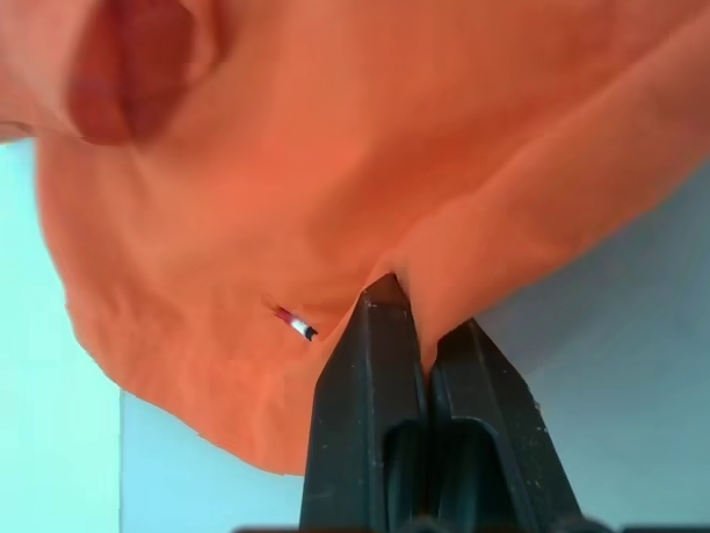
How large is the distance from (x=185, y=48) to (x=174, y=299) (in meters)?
0.08

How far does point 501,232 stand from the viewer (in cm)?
6.8

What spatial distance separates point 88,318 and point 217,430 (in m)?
0.07

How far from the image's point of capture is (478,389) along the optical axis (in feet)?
0.21

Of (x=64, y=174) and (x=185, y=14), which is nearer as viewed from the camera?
(x=185, y=14)

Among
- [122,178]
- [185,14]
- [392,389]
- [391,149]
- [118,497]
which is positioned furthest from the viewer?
[118,497]

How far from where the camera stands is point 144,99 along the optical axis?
149 mm

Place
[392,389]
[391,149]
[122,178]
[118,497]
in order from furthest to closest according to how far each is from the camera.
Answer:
[118,497], [122,178], [391,149], [392,389]

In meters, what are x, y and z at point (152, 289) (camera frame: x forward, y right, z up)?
(0.167, -0.073, -0.008)

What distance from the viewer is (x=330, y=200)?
0.11 m

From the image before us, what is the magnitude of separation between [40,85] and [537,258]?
147 mm

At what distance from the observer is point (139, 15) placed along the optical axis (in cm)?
12.9

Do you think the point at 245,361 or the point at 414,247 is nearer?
the point at 414,247

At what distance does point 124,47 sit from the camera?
0.13 meters

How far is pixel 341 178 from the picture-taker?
0.344 ft

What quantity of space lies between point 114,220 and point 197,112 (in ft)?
0.19

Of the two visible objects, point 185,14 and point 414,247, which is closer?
point 414,247

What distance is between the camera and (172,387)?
16.1cm

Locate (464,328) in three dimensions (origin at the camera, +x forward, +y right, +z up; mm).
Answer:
(69, 16, -9)

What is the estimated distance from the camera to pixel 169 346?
16.4 centimetres

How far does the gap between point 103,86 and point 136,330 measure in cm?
8.4

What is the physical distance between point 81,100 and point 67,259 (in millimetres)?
68

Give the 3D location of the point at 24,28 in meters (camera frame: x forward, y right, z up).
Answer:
(0.134, -0.096, 0.070)
